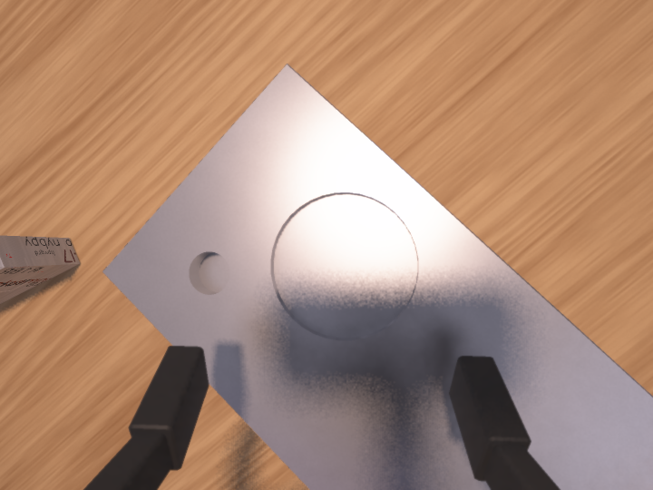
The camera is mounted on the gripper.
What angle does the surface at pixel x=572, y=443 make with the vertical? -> 90 deg.
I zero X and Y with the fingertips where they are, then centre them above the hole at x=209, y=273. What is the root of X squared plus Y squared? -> 2 inches.
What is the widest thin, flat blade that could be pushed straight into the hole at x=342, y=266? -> 2 inches.
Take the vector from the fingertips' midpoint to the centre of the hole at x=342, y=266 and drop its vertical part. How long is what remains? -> 1 inch.
